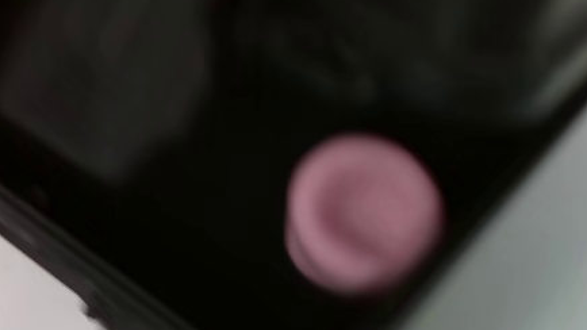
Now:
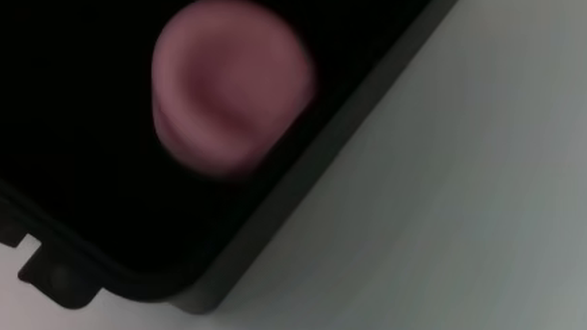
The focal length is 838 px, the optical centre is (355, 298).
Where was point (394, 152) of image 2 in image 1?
[504, 261]
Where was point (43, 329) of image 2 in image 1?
out of view
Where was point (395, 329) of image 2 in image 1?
out of view
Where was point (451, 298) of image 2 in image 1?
out of view
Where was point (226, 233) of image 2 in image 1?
out of view
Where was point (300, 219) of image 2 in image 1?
[416, 326]
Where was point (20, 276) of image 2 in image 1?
out of view
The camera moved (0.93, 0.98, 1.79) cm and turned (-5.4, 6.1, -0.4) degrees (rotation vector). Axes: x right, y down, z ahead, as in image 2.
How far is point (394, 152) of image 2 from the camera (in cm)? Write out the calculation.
In image 1: (504, 261)
Lens distortion: small
Without the rotation = (504, 261) rotated by (5.4, -6.1, 0.4) degrees = (415, 183)
Shift in y = 183 - 152 = 31 px
Pixels from centre = 183 - 298 = -115 px
Depth = (focal length · move down - pixels from centre · move ahead) / shift = (838 · 0.98 - (-115) · 1.79) / 31 = (821.24 - (-205.85)) / 31 = 1027.09 / 31 = 33.1 cm
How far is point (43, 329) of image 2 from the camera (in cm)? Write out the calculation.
In image 1: out of view, so can't triangulate
Depth ≈ 31.3 cm
